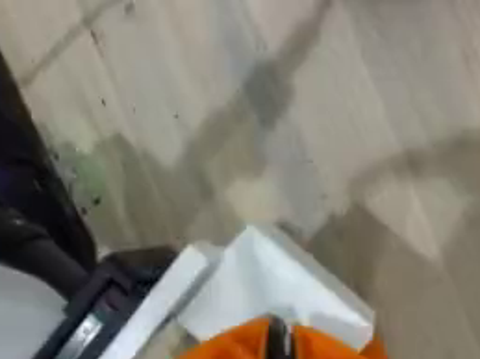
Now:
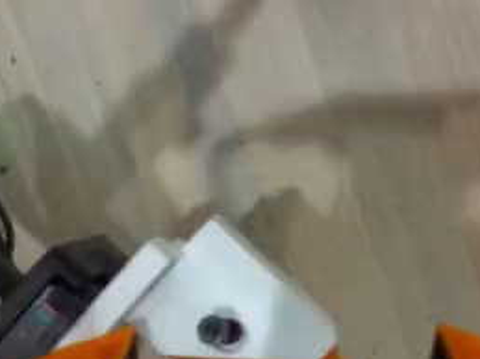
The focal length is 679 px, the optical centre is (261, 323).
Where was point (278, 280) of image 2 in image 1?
[313, 270]
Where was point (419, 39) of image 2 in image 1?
[477, 51]
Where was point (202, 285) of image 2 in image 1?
[245, 286]
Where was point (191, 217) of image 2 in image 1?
hidden
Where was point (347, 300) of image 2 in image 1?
[418, 310]
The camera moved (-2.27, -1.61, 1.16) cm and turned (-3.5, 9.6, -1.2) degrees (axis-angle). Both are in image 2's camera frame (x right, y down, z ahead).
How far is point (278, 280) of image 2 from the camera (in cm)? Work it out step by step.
Match in image 1: (313, 270)
Lens distortion: small
Without the rotation = (313, 270) rotated by (3.5, -9.6, 1.2) degrees = (200, 228)
Shift in x = 200 - 278 = -78 px
Pixels from centre = 200 - 261 = -61 px
Depth = (focal length × move right - pixels from centre × move ahead) / shift = (679 × (-2.27) - (-61) × 1.16) / (-78) = (-1541.33 - (-70.76)) / (-78) = -1470.57 / (-78) = 18.9 cm
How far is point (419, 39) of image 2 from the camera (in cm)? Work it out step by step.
Match in image 1: (477, 51)
Lens distortion: small
Without the rotation = (477, 51) rotated by (3.5, -9.6, 1.2) degrees = (367, 17)
Shift in x = 367 - 419 = -52 px
Pixels from centre = 367 - 261 = 106 px
Depth = (focal length × move right - pixels from centre × move ahead) / shift = (679 × (-2.27) - 106 × 1.16) / (-52) = (-1541.33 - 122.96) / (-52) = -1664.29 / (-52) = 32.0 cm
